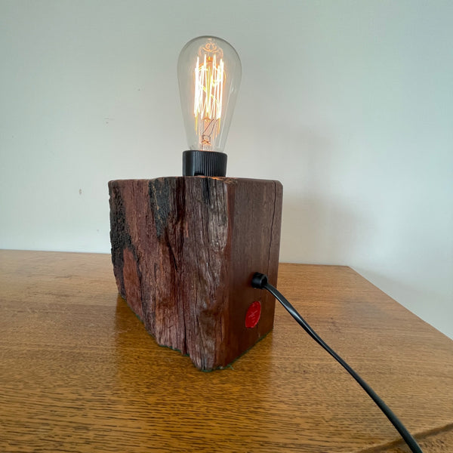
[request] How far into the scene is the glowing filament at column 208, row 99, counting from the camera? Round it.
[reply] ~0.31 metres
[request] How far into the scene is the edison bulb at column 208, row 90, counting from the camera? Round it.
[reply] ~0.31 metres
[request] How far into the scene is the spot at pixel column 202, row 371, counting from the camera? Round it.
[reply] ~0.22 metres
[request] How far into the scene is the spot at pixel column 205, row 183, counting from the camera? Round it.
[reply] ~0.20 metres
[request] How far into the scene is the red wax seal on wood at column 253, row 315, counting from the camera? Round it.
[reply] ~0.24 metres
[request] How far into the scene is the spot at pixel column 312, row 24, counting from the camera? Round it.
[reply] ~0.45 metres
